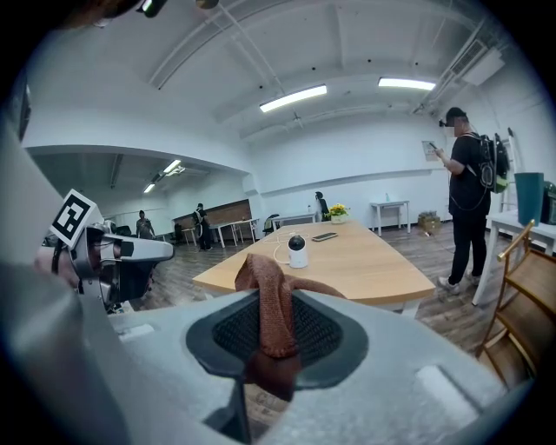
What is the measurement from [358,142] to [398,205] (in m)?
1.82

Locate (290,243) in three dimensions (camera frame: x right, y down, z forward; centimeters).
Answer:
(3.8, 7.3, 47.7)

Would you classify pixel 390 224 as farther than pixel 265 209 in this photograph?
No

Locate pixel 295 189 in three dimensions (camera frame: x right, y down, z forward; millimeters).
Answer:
(438, -951, 3589)

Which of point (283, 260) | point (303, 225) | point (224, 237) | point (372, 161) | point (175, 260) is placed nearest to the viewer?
point (283, 260)

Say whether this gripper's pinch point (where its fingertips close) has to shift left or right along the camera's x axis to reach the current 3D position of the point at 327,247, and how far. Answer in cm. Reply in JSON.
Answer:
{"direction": "right", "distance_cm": 24.2}

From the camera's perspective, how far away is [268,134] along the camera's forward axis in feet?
10.90

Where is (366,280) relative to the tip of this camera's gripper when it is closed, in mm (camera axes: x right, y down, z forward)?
(244, 103, 202)

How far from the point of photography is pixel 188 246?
490.7 cm

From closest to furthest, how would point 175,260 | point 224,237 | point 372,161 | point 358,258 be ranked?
point 358,258 → point 372,161 → point 175,260 → point 224,237

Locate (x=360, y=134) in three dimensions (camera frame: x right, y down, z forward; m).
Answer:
(2.021, -2.244, 2.602)

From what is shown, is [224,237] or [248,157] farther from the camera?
[224,237]

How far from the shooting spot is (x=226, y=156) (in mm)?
2733

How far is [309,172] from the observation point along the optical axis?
328.2cm

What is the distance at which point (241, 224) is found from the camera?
4.34 metres

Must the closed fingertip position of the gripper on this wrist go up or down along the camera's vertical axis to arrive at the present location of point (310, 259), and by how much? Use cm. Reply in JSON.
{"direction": "down", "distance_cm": 9.3}

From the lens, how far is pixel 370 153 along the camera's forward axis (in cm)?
263.1

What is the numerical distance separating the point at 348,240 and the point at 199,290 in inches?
80.41

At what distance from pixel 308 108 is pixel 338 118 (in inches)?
33.05

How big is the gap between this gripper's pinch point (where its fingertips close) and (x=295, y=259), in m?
0.36

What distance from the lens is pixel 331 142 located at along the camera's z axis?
2.92 meters

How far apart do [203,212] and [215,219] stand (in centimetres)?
82.5

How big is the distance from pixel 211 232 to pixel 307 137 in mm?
4760

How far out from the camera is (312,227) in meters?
1.20

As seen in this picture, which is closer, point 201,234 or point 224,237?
point 201,234

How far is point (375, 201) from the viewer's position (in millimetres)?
2861

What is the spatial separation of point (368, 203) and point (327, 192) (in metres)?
1.09
